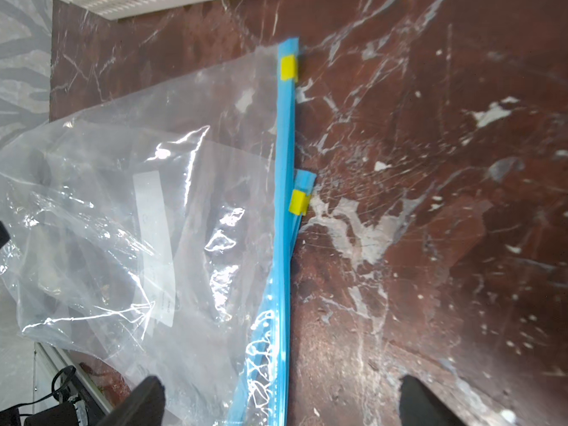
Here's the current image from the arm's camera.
| TCP correction for the zipper near (286, 232) | 0.4 centimetres right; 0.1 centimetres up |
| the zipper near (286, 232) camera distance | 18.5 centimetres |
